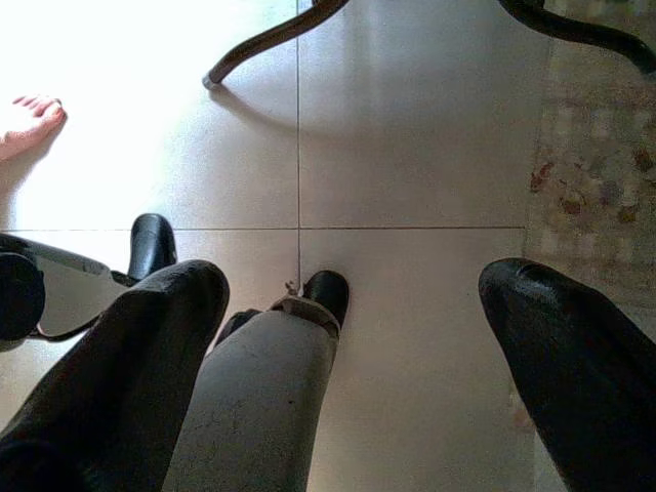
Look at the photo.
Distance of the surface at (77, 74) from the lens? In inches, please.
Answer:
25.4 inches.
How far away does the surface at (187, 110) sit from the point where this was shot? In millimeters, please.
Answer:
630 millimeters.
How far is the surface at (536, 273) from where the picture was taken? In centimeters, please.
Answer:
8.3 centimeters.
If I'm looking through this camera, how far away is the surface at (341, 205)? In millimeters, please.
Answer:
615 millimeters.
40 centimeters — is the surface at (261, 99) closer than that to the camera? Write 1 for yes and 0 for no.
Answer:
0
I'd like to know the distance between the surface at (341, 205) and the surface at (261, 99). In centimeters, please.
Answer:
19.6 centimeters.
